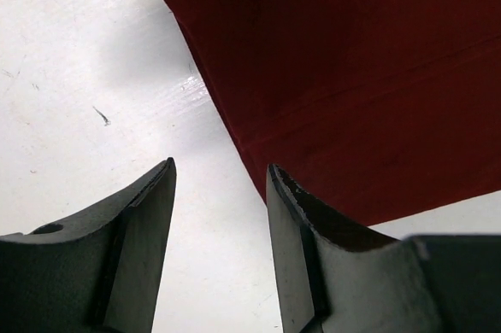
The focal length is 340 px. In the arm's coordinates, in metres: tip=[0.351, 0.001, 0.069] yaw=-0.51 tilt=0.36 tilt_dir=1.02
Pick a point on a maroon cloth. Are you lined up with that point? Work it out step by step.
Maroon cloth: at (348, 43)
Spot straight below the gripper: (223, 113)
Gap right in the image: about 0.066 m
Gap up in the image: about 0.042 m
Image right, in the arm's axes = (cos(yaw), sin(yaw)) = (cos(-0.51), sin(-0.51)) = (0.873, -0.488)
Image up, in the arm's axes = (-sin(yaw), cos(yaw)) = (0.488, 0.873)
Move = gap right * image right + gap up * image up = 0.066 * (0.873, -0.488) + 0.042 * (0.488, 0.873) = (0.078, 0.004) m
Target = tip + move = (0.351, 0.001) + (0.078, 0.004) = (0.429, 0.005) m
Distance to move = sqrt(0.078^2 + 0.004^2) = 0.078 m
Lined up (within 0.02 m)? 0.078 >= 0.02, so no
